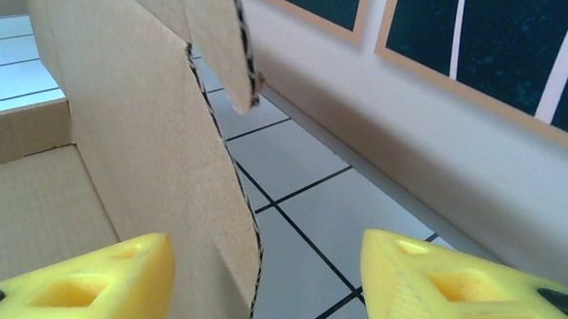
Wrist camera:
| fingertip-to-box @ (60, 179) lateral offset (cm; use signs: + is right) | -18.3 |
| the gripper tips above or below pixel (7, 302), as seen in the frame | above |
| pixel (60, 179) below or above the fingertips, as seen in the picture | above |
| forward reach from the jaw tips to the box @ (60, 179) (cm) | 21.2 |
